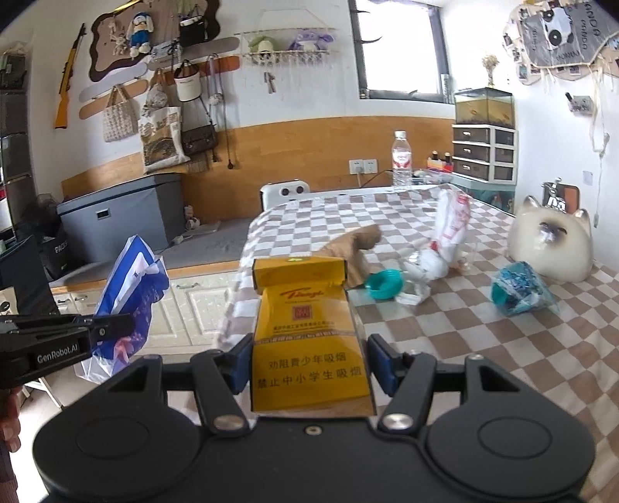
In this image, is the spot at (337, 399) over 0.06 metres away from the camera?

Yes.

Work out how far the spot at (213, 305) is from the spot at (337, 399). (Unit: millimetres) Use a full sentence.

The 3D distance between the spot at (213, 305) and the spot at (337, 399) comes to 1238 millimetres.

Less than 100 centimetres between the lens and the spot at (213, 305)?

No.

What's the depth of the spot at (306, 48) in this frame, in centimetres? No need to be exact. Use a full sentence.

Measured from the camera, the spot at (306, 48) is 124 centimetres away.

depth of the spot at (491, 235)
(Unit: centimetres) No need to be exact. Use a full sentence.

The range from the camera to the spot at (491, 235) is 53 centimetres.

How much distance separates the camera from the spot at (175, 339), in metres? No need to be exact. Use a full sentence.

Along the camera's viewing axis, the spot at (175, 339) is 1.31 metres out.

